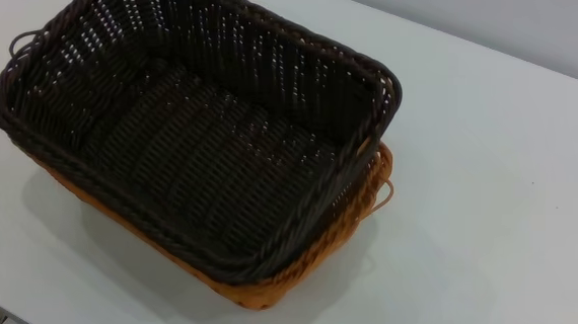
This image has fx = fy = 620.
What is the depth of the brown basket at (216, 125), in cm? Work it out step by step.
Real size ≈ 30.7 cm
Edge pixels: (57, 16), (350, 211)
Size in pixels = √((350 - 57)² + (211 - 16)²) = 352 px
Distance = focal length · real size / size in pixels = 620 · 30.7 / 352 = 54.1 cm
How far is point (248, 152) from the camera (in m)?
0.58
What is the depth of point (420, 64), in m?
0.72
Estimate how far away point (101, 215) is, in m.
0.60
